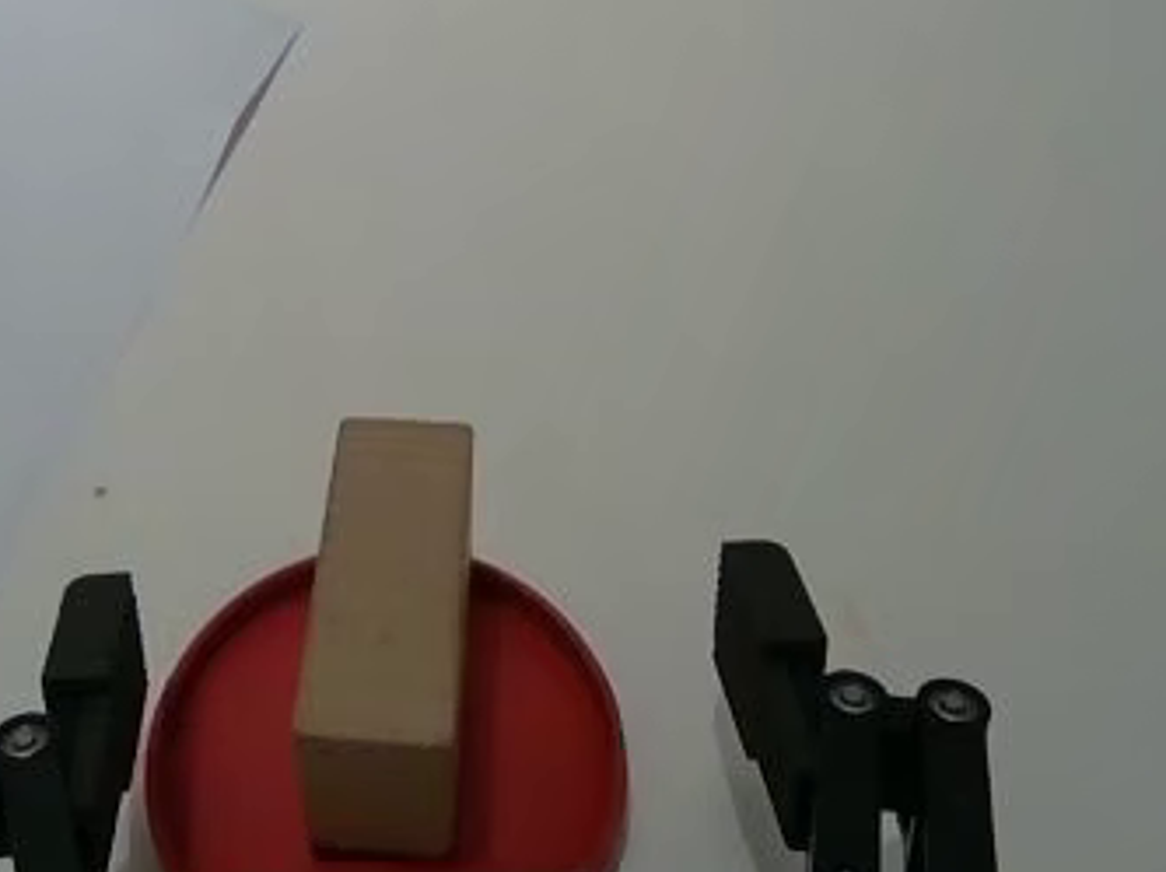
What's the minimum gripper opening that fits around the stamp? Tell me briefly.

That'd be about 1.8cm.

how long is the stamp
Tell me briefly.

Looks like 5.3cm.

